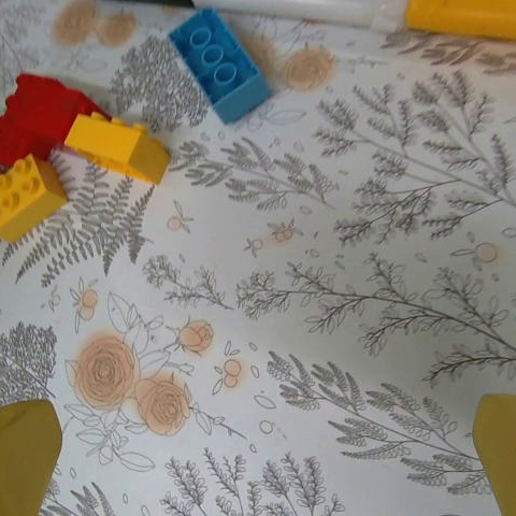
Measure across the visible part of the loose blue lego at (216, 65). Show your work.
Real size ~ 3.2 cm
Endpoints: (195, 80), (243, 48)
Size in pixels = sqrt((243 - 195)**2 + (80 - 48)**2) = 58 px
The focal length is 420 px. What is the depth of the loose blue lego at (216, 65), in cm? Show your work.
Depth = focal length * real size / size in pixels = 420 * 3.2 / 58 = 23.2 cm
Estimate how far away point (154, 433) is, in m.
0.21
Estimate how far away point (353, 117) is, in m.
0.22
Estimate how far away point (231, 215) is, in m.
0.23
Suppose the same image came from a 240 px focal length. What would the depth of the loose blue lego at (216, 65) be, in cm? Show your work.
Depth = focal length * real size / size in pixels = 240 * 3.2 / 58 = 13.2 cm
